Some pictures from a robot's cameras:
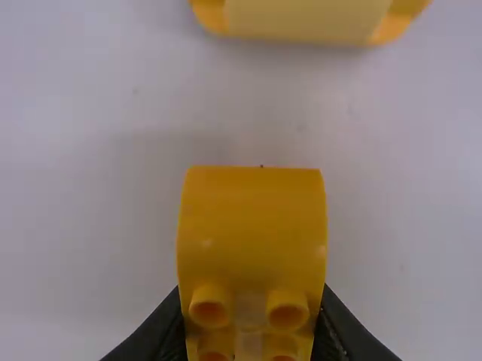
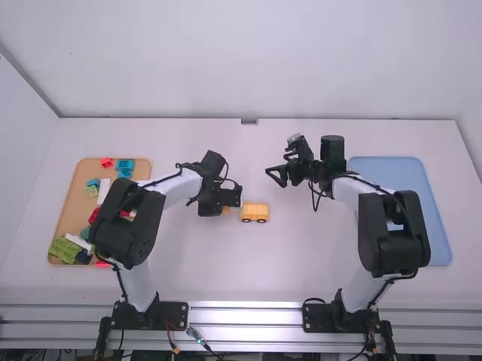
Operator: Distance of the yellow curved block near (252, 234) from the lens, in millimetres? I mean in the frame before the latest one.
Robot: 66 millimetres
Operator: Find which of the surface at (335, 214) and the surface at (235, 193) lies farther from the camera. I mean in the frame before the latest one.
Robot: the surface at (335, 214)
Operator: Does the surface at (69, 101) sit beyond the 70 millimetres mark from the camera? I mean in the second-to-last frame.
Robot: yes
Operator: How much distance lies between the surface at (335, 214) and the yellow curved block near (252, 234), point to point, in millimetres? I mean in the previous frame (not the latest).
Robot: 48 millimetres
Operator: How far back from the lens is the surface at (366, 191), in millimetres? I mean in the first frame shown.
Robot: 100 millimetres
